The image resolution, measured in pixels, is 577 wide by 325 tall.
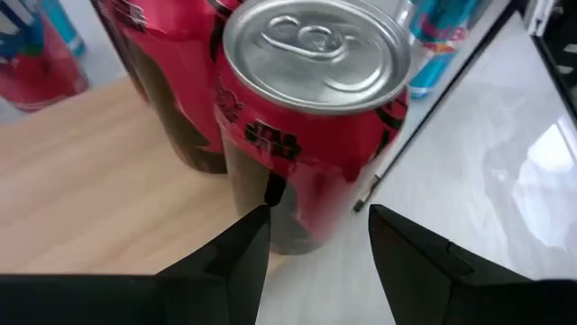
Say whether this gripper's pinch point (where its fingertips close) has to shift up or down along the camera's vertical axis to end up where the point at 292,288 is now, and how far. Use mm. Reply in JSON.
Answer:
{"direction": "down", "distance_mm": 67}

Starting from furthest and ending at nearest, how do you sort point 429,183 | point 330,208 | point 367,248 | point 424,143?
point 424,143 > point 429,183 > point 367,248 > point 330,208

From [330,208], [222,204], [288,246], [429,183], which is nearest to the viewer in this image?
[330,208]

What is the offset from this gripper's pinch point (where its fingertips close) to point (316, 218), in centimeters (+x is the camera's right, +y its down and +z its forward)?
(0.1, 0.2, 1.1)

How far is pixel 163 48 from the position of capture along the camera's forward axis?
0.110 metres

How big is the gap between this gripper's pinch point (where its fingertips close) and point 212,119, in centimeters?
7.3

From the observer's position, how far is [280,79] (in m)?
0.078

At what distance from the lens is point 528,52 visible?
388 millimetres

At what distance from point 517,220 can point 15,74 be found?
16.70 inches

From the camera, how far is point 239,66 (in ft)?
0.260

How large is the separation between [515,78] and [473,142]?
0.137 m

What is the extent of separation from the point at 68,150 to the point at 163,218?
0.288 feet

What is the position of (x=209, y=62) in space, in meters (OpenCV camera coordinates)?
(-0.033, -0.041, 0.116)

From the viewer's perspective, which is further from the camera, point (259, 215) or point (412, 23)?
point (412, 23)

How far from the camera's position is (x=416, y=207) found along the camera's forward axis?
249mm

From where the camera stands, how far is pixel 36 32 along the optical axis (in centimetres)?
21.6

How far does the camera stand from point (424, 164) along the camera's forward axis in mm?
274

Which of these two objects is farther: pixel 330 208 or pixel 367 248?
pixel 367 248

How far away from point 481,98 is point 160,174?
13.53 inches

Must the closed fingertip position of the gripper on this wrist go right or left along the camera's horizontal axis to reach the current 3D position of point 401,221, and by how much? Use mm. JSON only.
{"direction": "right", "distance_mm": 23}

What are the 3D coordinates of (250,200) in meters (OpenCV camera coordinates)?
(-0.018, 0.015, 0.126)

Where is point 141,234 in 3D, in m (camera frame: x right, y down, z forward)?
(-0.089, 0.040, 0.172)

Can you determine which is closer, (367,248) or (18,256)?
(18,256)

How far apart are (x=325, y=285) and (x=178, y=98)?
0.158m

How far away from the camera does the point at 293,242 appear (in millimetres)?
147

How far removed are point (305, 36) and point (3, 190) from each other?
8.32 inches

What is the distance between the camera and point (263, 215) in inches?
3.74
